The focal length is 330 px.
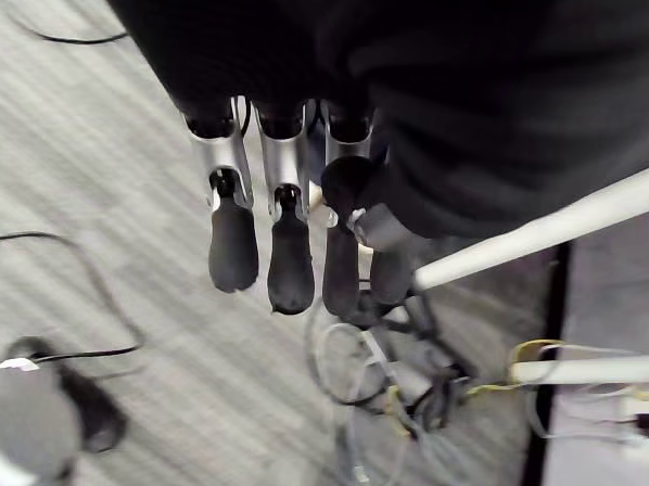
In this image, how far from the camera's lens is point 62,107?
632 millimetres

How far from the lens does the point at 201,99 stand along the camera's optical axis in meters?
0.078

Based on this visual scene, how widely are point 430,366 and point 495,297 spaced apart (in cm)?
41.3

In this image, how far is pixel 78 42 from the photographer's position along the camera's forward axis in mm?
694

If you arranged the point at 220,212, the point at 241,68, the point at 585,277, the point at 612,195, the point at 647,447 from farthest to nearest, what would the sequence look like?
the point at 585,277, the point at 647,447, the point at 612,195, the point at 220,212, the point at 241,68

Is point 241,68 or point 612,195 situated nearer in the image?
point 241,68

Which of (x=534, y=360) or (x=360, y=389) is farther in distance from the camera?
(x=534, y=360)

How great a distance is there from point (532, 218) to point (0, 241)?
2.314 ft

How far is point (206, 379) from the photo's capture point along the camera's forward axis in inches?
21.95

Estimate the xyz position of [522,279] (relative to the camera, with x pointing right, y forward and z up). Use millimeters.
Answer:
(670, 1091, -123)

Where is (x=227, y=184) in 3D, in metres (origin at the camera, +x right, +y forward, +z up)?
(-0.034, 0.116, 0.020)

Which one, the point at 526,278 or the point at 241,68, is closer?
the point at 241,68

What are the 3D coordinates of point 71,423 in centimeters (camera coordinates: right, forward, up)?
(-26.9, 34.7, -19.2)

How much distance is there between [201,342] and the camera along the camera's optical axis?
578mm

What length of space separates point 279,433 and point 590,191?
62.8 cm

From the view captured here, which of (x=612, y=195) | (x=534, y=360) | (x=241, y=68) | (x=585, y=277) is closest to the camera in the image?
(x=241, y=68)

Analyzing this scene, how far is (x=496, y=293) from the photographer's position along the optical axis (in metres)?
0.994

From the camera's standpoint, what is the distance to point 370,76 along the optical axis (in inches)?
2.14

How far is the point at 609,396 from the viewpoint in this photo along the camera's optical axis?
689mm

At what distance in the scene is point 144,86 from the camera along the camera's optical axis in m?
0.731

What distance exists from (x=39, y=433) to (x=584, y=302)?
118.4 cm

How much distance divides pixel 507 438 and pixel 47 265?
1.010 meters

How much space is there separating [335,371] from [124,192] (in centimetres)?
53.6
